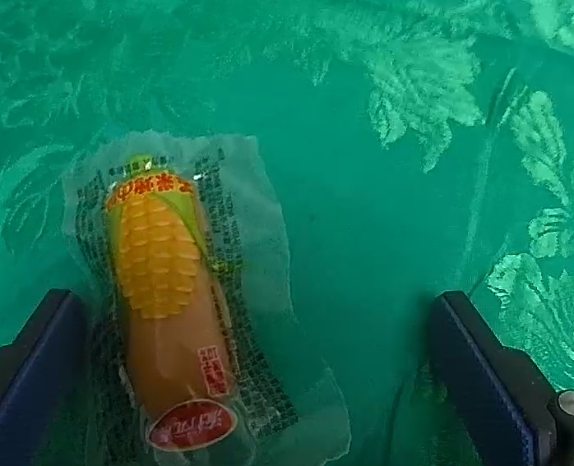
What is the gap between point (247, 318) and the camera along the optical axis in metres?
0.122

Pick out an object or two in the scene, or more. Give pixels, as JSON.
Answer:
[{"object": "clear wrapper", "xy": [166, 276]}]

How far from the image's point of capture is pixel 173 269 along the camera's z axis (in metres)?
0.108

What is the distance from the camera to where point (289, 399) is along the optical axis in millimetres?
113

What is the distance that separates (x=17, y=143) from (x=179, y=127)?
5.3 cm

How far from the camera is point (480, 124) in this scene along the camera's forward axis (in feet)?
0.502

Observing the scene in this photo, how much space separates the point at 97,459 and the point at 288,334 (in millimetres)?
54

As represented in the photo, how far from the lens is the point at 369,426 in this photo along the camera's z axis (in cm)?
11.1

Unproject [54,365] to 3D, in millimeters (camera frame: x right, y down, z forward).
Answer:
(-46, 28, 92)

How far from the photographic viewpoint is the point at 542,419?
2.87 inches

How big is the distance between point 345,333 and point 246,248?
0.109 ft

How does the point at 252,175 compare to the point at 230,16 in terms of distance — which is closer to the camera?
the point at 252,175

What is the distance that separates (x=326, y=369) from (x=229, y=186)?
56mm

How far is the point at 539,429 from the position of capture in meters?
0.071

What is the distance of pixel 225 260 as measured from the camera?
0.421 feet

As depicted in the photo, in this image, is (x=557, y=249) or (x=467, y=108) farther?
(x=467, y=108)

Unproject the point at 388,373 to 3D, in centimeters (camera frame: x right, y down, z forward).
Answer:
(2.4, 3.4, 11.7)

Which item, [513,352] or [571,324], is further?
[571,324]
